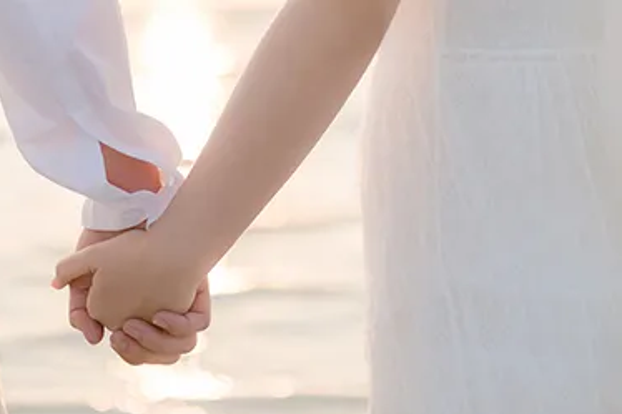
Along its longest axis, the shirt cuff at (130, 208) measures 0.3 feet.
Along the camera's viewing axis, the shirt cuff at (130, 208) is 6.3 feet out.
